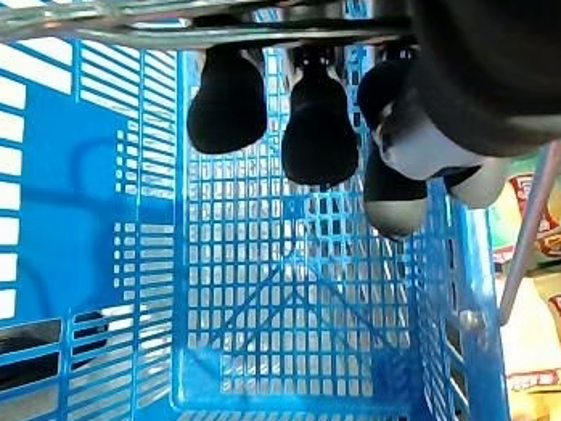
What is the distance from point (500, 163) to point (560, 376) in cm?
38.3

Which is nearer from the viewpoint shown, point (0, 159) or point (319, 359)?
point (0, 159)

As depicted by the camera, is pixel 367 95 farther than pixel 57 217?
No

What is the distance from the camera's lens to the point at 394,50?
0.130 metres

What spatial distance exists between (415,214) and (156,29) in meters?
0.087

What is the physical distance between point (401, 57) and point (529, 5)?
79 mm

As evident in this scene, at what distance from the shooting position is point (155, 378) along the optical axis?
0.405 m

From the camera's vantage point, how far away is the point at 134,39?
0.111 m

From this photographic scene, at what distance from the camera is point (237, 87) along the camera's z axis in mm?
123

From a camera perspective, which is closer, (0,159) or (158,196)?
(0,159)

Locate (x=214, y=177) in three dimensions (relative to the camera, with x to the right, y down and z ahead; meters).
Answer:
(-0.057, -0.029, 0.444)

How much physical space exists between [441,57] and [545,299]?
1.415ft

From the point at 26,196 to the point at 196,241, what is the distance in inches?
7.03

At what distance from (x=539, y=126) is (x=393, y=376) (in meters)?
0.361

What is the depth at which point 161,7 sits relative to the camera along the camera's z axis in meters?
0.103

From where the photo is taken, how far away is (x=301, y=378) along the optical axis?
1.375 ft

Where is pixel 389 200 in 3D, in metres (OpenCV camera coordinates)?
(0.031, -0.003, 0.142)

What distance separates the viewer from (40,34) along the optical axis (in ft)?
0.360

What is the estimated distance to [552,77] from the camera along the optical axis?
0.058 meters

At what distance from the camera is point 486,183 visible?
0.412 feet

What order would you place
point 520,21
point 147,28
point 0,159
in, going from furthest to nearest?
point 0,159, point 147,28, point 520,21

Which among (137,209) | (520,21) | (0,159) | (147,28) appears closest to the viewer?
(520,21)

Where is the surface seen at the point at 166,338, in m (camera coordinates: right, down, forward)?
(-0.093, 0.105, 0.427)
